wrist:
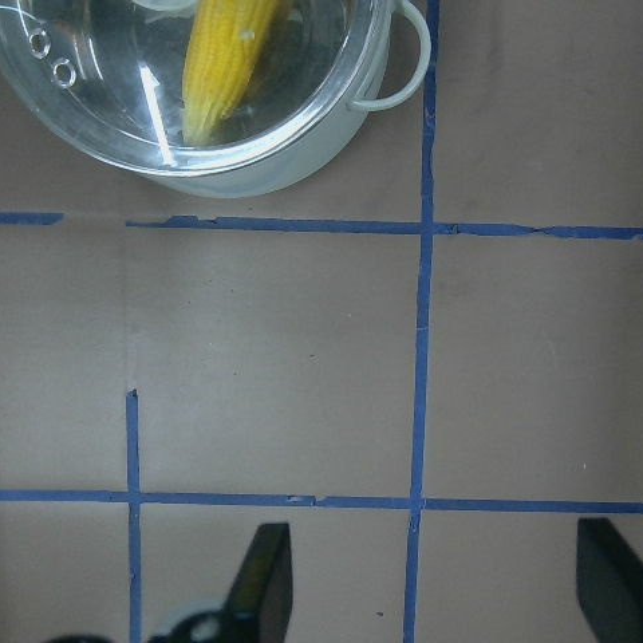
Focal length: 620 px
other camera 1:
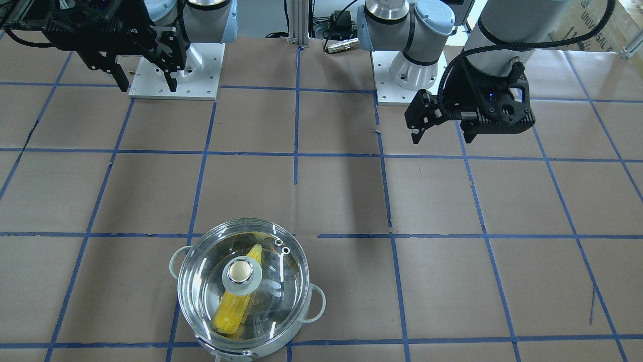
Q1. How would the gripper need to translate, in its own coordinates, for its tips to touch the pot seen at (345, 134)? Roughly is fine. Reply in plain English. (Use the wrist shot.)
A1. The fingertips need to go 0.04 m left, 0.16 m up and 0.30 m forward.

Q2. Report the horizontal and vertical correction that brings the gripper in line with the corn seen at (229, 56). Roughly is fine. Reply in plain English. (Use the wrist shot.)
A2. Approximately 0.12 m left and 0.21 m up.

